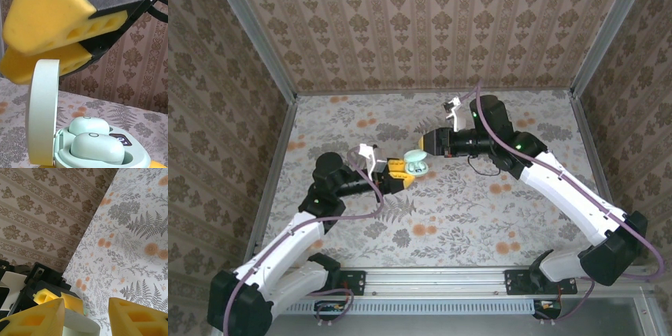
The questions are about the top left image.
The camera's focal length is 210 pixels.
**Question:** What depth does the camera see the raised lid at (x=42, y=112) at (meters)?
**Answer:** approximately 0.067 m

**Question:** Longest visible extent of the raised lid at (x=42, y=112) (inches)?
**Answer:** approximately 1.5 in

